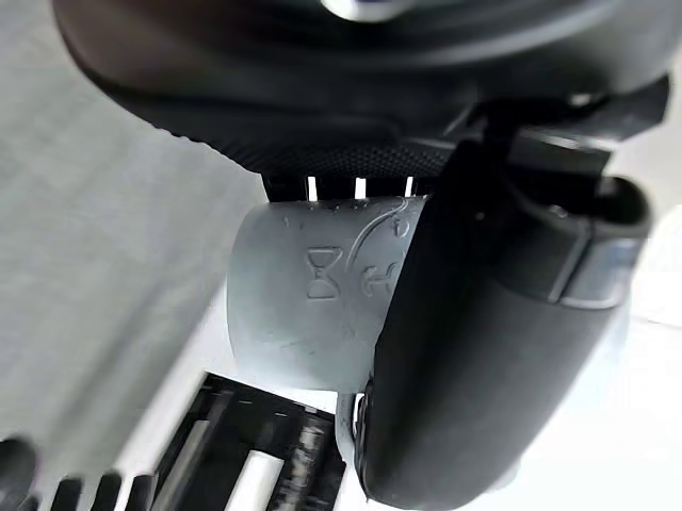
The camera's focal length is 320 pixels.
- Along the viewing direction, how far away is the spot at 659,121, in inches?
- 1.9 in
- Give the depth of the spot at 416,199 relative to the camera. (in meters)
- 0.087 m
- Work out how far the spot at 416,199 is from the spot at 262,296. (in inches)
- 2.0 in
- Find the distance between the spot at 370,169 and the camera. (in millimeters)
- 82 mm
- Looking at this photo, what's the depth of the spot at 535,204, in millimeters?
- 39 mm
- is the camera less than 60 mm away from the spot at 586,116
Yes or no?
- yes
